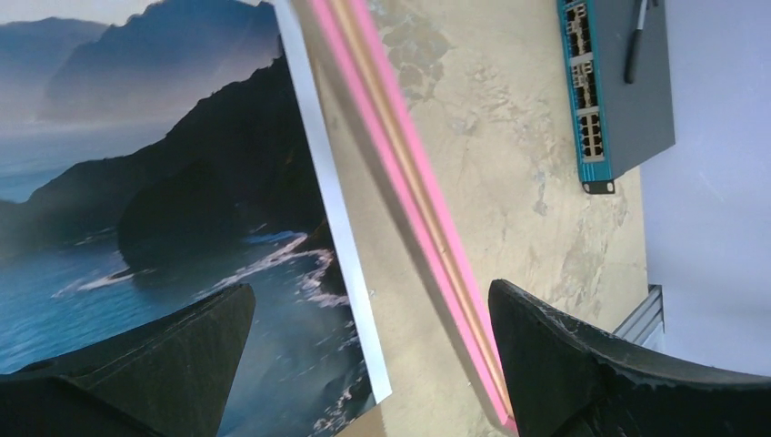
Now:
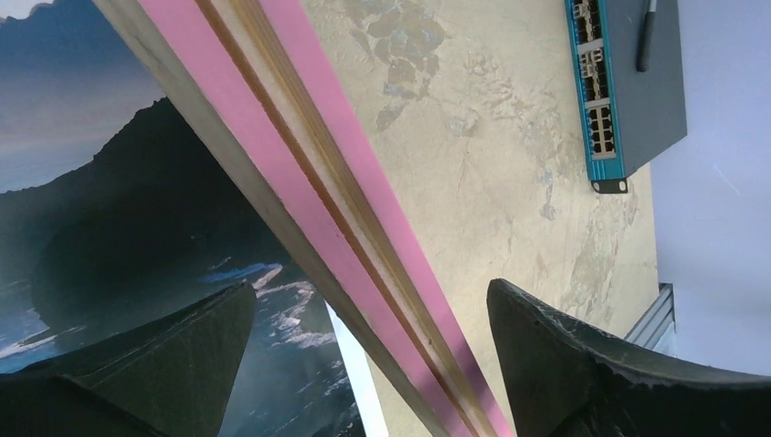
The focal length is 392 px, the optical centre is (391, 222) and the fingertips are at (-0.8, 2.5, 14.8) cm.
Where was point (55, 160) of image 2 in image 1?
[137, 135]
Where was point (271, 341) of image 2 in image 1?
[295, 298]
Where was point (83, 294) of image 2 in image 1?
[153, 244]
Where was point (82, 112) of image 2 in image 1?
[158, 99]
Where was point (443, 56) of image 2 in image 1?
[447, 64]
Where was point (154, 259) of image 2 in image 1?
[207, 220]
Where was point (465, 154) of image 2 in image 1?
[465, 150]
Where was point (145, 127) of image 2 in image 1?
[205, 113]
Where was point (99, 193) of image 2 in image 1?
[168, 164]
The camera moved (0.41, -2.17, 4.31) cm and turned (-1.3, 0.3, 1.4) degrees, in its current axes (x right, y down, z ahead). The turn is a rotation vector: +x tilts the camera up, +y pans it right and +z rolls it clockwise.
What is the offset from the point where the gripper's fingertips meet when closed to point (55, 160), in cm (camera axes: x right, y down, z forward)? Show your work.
Same point in image 1: (137, 135)
Lens distortion: small
Without the rotation = (137, 135) rotated by (1.3, -0.3, -1.4) degrees = (131, 132)
Shift in x = 131 - 55 = 76 px
Pixels from centre = 131 - 391 = -260 px
Depth = (focal length * move right - pixels from centre * move ahead) / shift = (392 * 0.41 - (-260) * 4.31) / 76 = (160.72 - (-1120.6)) / 76 = 1281.32 / 76 = 16.9 cm
Right of the camera ~ -14.7 cm
Down from the camera ~ -2.7 cm
Offset = (right, down, depth) - fingertips = (-14.7, -2.7, 16.9) - (-0.8, 2.5, 14.8) = (-13.9, -5.2, 2.1) cm
Would closing now pinch that exact spot? no
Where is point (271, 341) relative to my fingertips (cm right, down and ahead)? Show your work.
Same point in image 1: (295, 298)
Lens distortion: small
Without the rotation = (295, 298) rotated by (1.3, -0.3, -1.4) degrees = (295, 291)
Shift in y = 291 - 341 = -50 px
Pixels from centre = 291 - 222 = 69 px
Depth = (focal length * move down - pixels from centre * move ahead) / shift = (392 * (-2.17) - 69 * 4.31) / (-50) = (-850.64 - 297.39) / (-50) = -1148.03 / (-50) = 23.0 cm
Right of the camera = (x - centre x) * depth / focal length = (271 - 391) * 23.0 / 392 = -7.0 cm
Down from the camera = (y - centre y) * depth / focal length = (341 - 222) * 23.0 / 392 = 7.0 cm
Offset = (right, down, depth) - fingertips = (-7.0, 7.0, 23.0) - (-0.8, 2.5, 14.8) = (-6.2, 4.5, 8.2) cm
Would closing now pinch that exact spot? no
